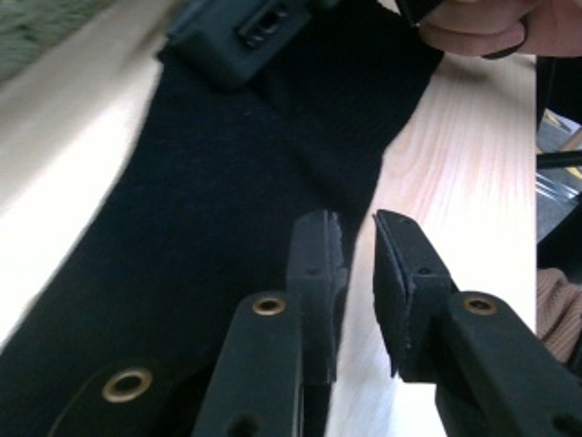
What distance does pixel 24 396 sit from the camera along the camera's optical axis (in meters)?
0.08

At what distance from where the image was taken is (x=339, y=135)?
0.15 metres

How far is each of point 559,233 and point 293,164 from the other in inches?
13.46

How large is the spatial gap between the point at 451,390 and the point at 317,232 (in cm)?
4.2

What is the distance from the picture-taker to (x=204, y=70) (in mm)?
136

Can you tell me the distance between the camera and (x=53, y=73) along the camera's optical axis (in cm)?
13.6

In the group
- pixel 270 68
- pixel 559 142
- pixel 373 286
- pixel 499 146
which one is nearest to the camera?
pixel 373 286

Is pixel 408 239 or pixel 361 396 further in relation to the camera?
pixel 361 396

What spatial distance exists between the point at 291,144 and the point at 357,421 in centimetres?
8.8

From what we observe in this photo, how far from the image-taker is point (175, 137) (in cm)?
12.0

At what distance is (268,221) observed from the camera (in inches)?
4.40

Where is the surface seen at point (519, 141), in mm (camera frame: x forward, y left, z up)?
(199, -120, 41)

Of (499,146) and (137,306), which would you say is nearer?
(137,306)

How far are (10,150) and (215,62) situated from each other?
6.6 centimetres

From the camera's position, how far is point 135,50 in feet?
0.50

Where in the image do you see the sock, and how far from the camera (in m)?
[204, 182], 0.112 m

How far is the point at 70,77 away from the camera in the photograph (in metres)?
0.14

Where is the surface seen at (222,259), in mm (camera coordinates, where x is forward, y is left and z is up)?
(101, 17, -10)
